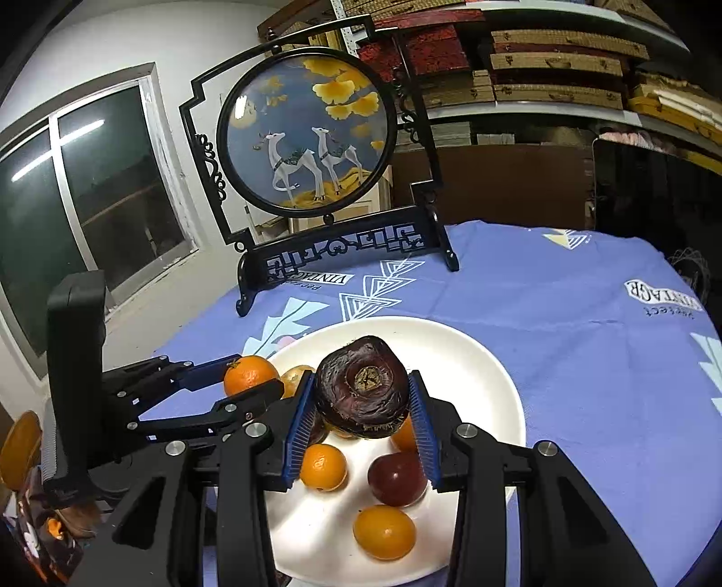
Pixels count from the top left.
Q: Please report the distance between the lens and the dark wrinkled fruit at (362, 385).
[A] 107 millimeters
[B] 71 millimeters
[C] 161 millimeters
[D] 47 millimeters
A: [A] 107 millimeters
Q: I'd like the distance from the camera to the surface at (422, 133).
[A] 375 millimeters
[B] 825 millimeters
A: [A] 375 millimeters
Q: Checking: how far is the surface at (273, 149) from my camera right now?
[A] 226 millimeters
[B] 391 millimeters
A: [B] 391 millimeters
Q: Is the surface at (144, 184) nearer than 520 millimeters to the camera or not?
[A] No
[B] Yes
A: [A] No
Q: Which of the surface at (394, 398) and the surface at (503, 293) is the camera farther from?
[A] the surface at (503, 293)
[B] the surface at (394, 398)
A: [A] the surface at (503, 293)
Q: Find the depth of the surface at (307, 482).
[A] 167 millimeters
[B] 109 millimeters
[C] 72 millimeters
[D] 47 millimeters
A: [A] 167 millimeters
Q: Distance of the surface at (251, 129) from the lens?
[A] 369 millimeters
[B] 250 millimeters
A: [A] 369 millimeters
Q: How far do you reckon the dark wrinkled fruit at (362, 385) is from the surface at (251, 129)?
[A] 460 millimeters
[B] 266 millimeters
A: [A] 460 millimeters
